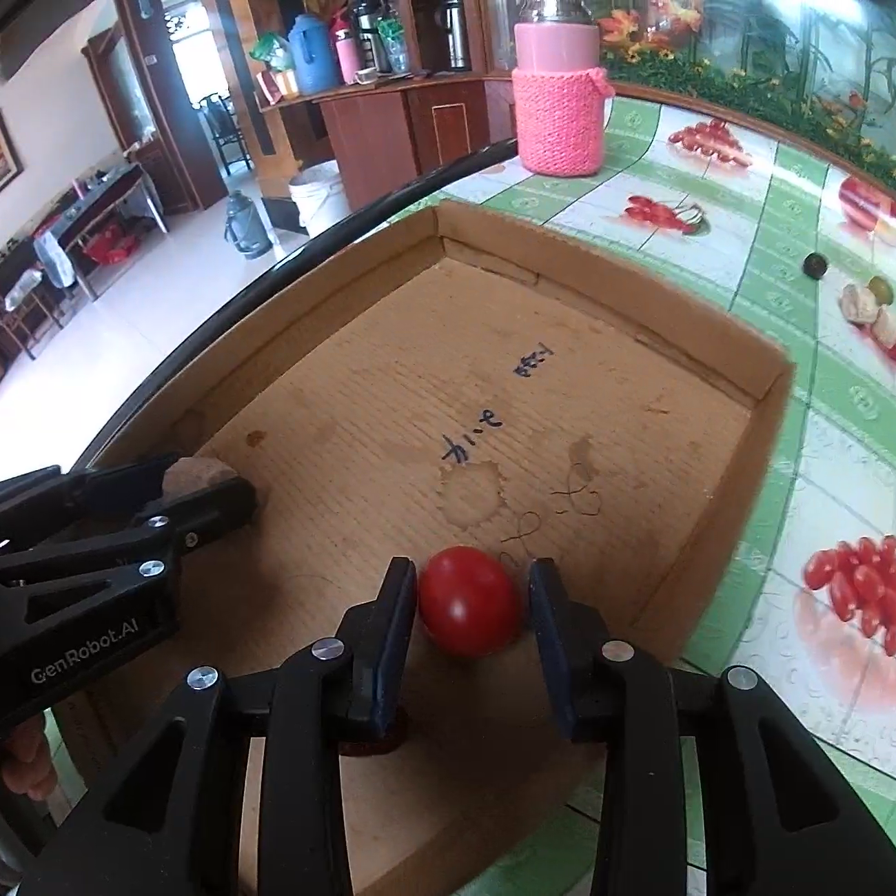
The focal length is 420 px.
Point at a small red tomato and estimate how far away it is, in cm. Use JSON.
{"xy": [469, 604], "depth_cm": 10.2}
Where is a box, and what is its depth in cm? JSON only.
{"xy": [492, 384], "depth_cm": 17.7}
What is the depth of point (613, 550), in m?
0.135
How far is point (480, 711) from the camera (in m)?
0.112
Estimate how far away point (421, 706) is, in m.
0.114
